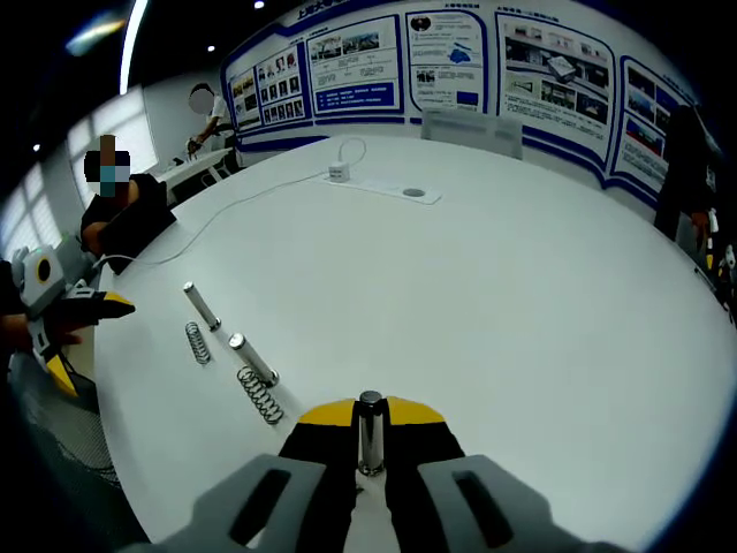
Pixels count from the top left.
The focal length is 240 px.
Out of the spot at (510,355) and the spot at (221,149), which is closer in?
Between the spot at (510,355) and the spot at (221,149), the one that comes first in depth is the spot at (510,355).
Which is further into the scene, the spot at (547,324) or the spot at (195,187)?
In this photo, of the spot at (547,324) and the spot at (195,187), the more distant one is the spot at (195,187).
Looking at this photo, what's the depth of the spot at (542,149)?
The distance from the camera to the spot at (542,149) comes out to 1301 mm.
